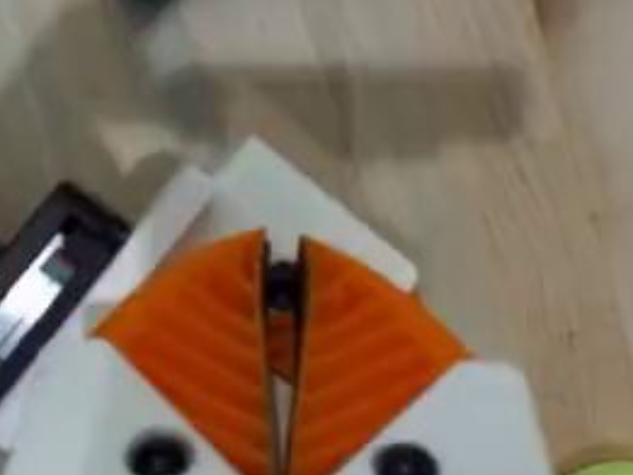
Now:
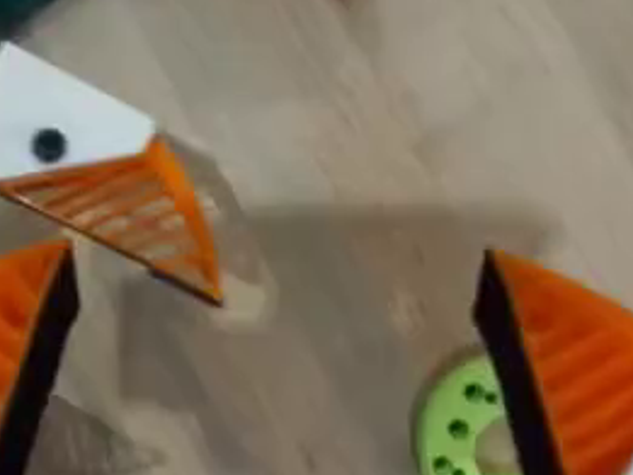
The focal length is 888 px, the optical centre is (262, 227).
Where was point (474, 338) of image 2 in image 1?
[617, 436]
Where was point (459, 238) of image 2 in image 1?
[620, 329]
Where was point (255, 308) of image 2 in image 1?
hidden
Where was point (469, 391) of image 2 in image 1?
out of view
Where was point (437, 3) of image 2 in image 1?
out of view
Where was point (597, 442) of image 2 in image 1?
on the gripper
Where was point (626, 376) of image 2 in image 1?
on the gripper
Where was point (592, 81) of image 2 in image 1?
out of view
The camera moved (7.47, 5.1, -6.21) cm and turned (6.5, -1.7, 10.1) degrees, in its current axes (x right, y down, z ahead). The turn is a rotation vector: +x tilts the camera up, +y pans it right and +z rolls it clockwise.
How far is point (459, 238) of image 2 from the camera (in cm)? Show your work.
In image 1: (620, 329)
Lens distortion: small
With the camera's turn undone = (620, 329) rotated by (-6.5, 1.7, -10.1) degrees = (679, 365)
Shift in x = 679 − 459 = 220 px
Pixels from centre = 679 − 262 = 417 px
Depth = (focal length × move right − pixels from centre × move ahead) ÷ shift = (888 × 7.47 − 417 × (-6.21)) ÷ 220 = (6633.36 − (-2589.57)) ÷ 220 = 9222.93 ÷ 220 = 41.9 cm
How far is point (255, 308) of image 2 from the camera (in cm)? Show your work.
In image 1: hidden, so can't triangulate
Depth by eye ≈ 42.5 cm
